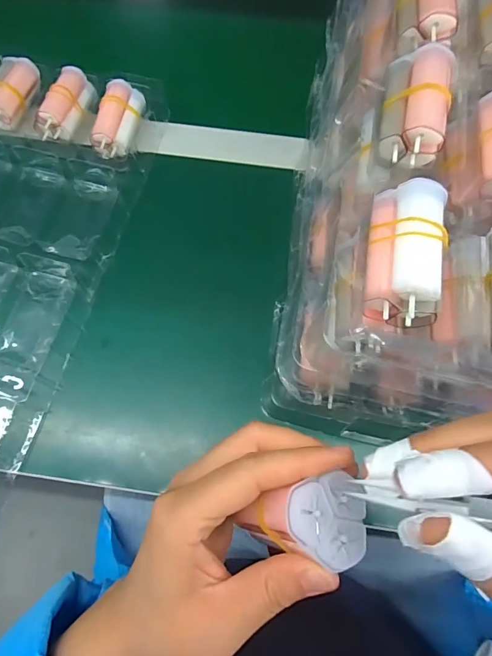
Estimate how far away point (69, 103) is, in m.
0.346
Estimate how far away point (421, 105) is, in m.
0.209
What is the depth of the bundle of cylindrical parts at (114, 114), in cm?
35.4
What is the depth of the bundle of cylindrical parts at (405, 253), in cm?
18.8
